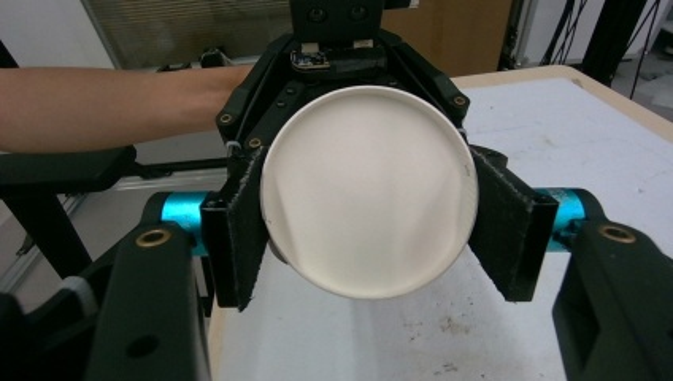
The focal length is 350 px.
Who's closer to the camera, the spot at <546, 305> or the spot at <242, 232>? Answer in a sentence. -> The spot at <242, 232> is nearer.
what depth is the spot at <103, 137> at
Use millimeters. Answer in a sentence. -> The camera is 313 mm from the spot at <103, 137>.
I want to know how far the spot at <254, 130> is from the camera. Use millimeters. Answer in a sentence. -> I'd estimate 165 mm.
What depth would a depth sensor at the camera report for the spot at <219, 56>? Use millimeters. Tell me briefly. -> About 1911 mm.
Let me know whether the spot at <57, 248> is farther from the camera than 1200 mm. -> no
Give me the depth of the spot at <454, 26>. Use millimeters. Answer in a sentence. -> It's about 1733 mm away.
